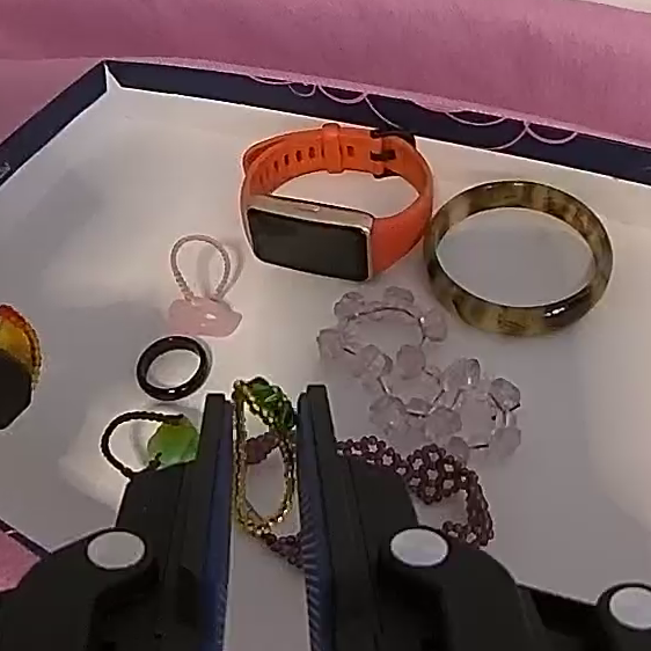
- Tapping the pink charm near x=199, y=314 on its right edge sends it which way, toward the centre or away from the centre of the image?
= away from the centre
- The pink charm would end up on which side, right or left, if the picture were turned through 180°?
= right
